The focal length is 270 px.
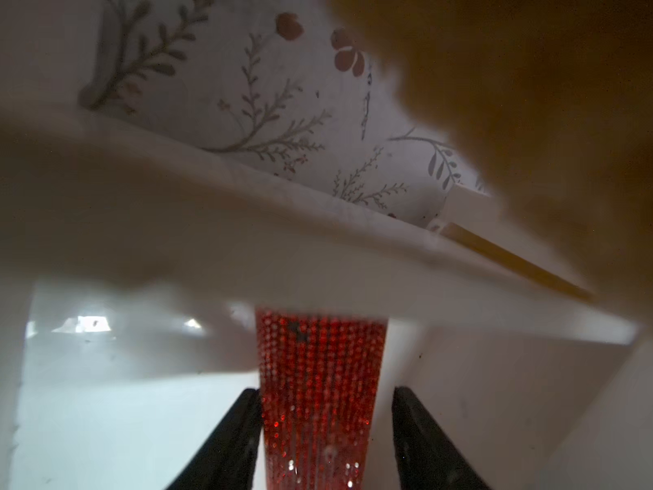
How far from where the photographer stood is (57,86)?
0.222 feet

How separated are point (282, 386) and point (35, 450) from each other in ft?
0.298

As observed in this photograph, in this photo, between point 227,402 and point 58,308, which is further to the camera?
point 227,402

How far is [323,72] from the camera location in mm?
92

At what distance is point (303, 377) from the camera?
0.075 metres

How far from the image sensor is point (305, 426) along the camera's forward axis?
8.0 centimetres

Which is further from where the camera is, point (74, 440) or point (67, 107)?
point (74, 440)

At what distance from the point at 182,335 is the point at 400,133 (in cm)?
11.2

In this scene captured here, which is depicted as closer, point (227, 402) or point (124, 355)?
point (124, 355)

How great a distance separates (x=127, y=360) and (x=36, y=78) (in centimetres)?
8.1

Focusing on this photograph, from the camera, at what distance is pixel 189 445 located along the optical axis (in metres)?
0.125

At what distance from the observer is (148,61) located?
0.240 feet

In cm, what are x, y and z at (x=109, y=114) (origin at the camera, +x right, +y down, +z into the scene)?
(-5.7, -3.2, 7.4)

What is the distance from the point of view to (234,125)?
87mm

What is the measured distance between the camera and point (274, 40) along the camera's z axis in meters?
0.083

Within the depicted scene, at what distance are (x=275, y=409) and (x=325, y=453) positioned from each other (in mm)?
20

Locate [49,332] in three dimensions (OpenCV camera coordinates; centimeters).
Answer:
(-8.2, 2.4, 8.3)

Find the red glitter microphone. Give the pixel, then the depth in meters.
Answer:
(320, 382), 0.076 meters
